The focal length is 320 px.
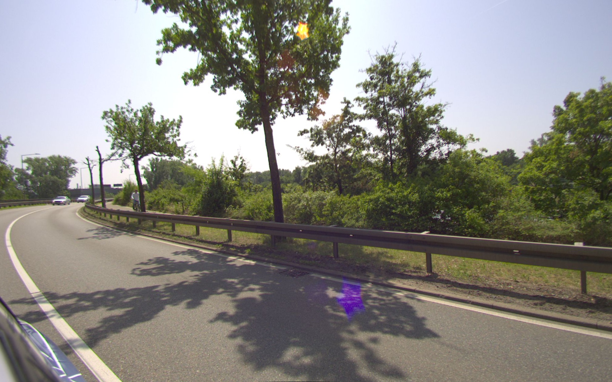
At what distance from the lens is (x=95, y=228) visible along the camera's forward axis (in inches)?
625

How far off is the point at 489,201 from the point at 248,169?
54.2 feet

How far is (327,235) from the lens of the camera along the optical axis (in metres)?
6.47

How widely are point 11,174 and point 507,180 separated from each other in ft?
205

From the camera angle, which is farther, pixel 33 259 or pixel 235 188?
pixel 235 188

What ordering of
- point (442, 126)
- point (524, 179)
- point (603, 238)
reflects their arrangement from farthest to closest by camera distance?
point (442, 126)
point (524, 179)
point (603, 238)

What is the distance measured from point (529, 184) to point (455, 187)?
2628mm

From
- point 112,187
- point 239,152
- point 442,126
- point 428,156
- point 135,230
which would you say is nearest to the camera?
point 428,156

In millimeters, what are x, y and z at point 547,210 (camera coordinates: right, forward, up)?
(7210, 9297, -595)

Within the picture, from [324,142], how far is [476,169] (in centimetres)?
1003

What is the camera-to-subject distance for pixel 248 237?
33.5 ft

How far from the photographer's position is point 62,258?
804 cm

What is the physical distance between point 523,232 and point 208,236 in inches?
350

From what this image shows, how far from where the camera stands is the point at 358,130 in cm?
1914

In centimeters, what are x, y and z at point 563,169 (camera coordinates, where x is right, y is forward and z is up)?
(775, 940, 58)

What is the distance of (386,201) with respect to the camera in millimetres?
10005

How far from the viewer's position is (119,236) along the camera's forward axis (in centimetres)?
1236

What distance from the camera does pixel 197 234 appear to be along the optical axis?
1162cm

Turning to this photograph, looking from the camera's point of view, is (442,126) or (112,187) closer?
(442,126)

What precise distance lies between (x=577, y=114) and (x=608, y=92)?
819mm

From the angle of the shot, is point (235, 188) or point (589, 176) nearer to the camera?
point (589, 176)

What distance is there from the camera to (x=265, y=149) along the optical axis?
339 inches

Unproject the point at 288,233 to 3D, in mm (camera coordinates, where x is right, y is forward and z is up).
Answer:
(-283, 7088, -952)
